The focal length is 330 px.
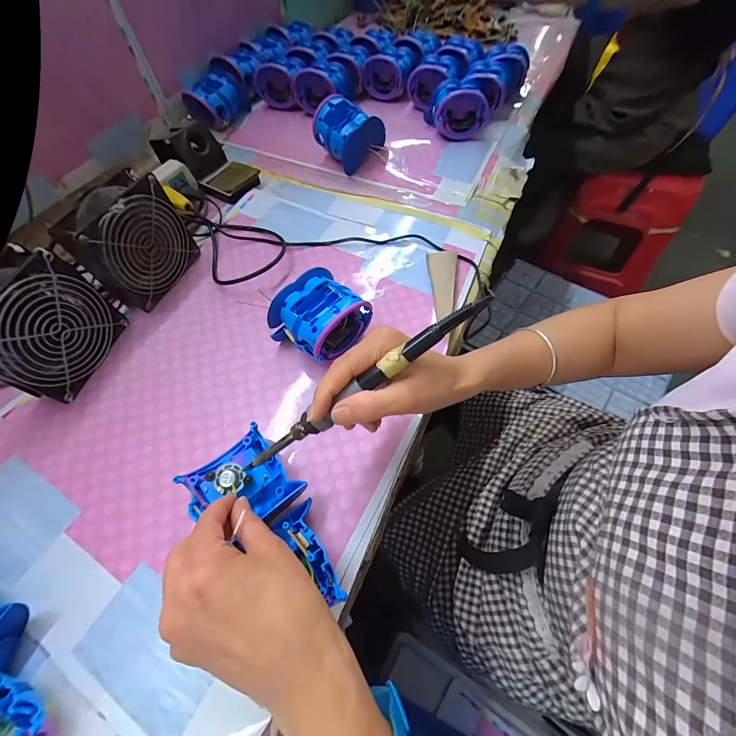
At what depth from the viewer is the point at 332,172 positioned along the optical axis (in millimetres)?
560

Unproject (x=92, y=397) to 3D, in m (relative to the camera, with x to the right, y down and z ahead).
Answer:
(-0.309, 0.033, 0.366)

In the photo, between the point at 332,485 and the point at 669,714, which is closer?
the point at 669,714

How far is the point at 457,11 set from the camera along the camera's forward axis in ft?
2.48

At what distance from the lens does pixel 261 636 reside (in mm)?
167

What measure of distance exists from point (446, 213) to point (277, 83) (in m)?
0.41

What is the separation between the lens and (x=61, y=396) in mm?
357

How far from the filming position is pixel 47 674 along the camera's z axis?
24.8 cm

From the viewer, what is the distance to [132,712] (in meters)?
0.24

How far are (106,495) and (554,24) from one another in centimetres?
140.6

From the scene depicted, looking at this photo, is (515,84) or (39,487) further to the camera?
(515,84)

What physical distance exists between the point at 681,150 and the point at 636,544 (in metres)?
1.27

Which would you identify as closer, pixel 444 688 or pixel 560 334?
pixel 560 334

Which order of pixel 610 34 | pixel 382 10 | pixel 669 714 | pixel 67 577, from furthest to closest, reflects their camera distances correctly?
pixel 610 34, pixel 382 10, pixel 67 577, pixel 669 714

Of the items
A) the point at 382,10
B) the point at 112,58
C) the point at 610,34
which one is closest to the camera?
the point at 112,58

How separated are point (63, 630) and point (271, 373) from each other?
26.9 cm

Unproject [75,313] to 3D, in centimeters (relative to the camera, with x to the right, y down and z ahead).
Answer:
(-31.3, -5.8, 35.1)

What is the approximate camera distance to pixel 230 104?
1.951 ft

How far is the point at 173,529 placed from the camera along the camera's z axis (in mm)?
297

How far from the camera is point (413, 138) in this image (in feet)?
1.90

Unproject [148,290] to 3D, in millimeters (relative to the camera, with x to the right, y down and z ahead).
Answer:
(-275, -98, 411)

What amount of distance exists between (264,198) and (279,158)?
124 mm

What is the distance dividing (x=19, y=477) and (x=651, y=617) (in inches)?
20.18
